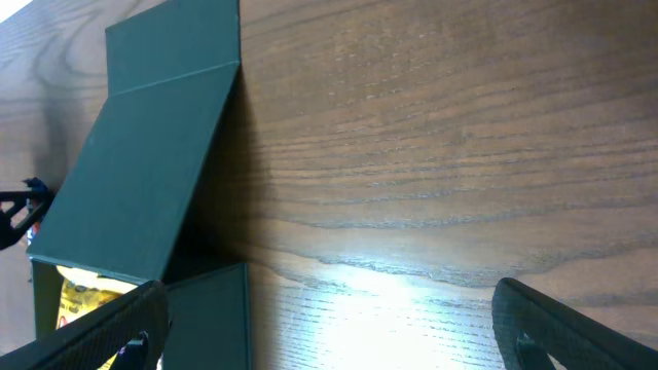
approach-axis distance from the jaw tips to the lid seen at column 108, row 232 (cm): 14.6
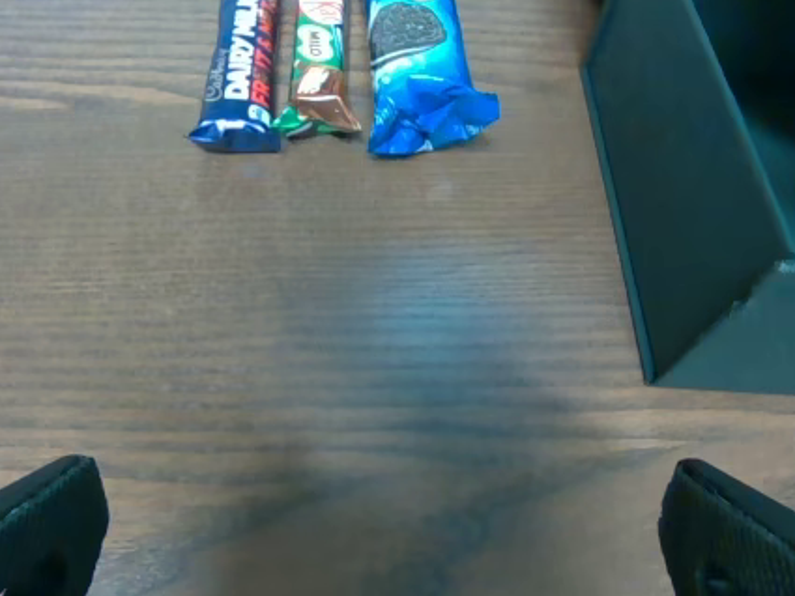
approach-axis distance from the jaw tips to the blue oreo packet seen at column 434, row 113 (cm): 18.9
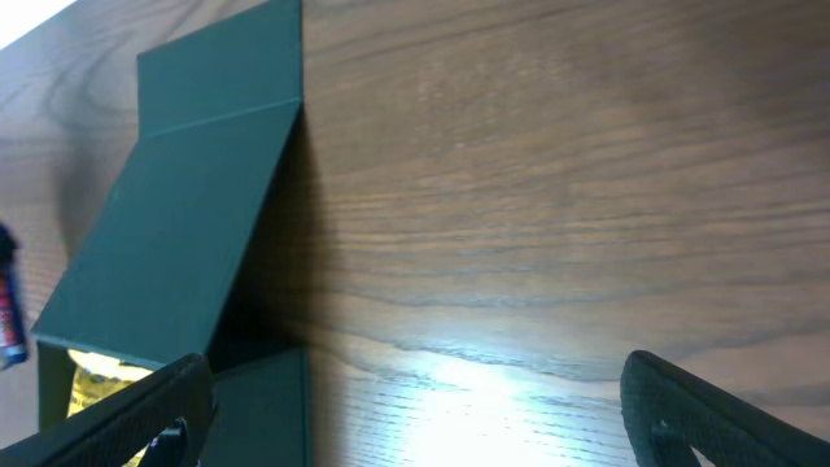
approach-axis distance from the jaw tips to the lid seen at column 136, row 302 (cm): 14.9
